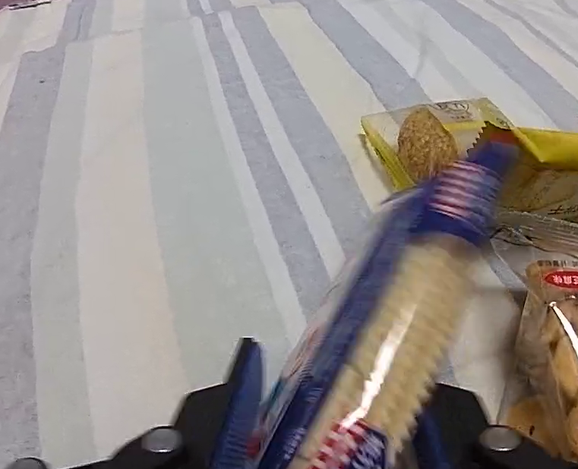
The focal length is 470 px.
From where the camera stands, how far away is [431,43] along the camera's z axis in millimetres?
257

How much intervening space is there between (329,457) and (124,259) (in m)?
0.11

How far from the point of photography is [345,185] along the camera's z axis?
0.589ft

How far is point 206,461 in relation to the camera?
76mm

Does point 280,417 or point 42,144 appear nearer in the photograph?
point 280,417

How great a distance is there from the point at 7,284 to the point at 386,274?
0.14m

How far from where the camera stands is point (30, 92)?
0.23 m

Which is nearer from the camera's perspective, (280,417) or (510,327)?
(280,417)

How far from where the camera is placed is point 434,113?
6.66 inches

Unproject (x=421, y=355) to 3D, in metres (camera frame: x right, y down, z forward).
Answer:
(0.026, 0.024, 0.088)

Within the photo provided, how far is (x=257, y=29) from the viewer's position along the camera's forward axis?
0.27 m

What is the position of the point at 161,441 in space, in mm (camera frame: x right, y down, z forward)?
(-24, 38, 79)

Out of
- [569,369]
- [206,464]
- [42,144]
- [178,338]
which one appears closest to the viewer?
[206,464]

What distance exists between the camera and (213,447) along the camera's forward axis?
0.08 m

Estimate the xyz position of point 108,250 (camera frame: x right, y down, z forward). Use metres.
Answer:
(-0.065, 0.006, 0.161)

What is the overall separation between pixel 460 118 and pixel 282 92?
0.09m

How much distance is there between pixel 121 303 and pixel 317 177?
0.288 feet

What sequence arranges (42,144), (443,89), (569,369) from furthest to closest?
(443,89) > (42,144) > (569,369)

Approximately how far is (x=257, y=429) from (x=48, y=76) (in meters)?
0.24

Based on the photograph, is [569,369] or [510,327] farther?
[510,327]

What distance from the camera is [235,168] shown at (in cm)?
18.6

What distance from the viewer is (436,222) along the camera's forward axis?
0.10 m

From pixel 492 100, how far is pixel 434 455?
19.8 centimetres
